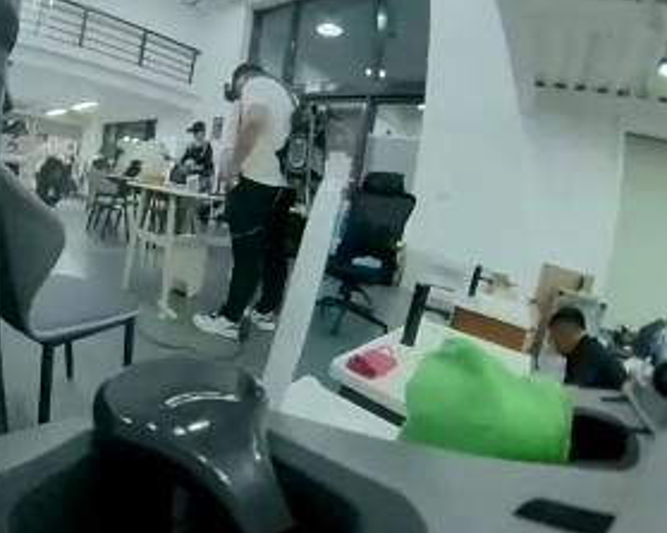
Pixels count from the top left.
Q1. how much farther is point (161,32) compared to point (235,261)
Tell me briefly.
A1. That's about 3.3 meters.

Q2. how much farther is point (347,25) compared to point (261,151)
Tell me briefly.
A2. That's about 3.4 meters.

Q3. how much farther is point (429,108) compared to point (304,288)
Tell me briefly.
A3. That's about 4.4 meters.

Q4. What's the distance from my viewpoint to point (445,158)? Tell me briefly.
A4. It's about 4.6 meters away.

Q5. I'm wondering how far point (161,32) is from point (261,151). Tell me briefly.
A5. Approximately 5.6 meters.

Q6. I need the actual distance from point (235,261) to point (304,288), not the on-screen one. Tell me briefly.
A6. ~1.7 meters

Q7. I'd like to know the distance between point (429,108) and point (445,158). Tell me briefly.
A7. It's about 0.7 meters.

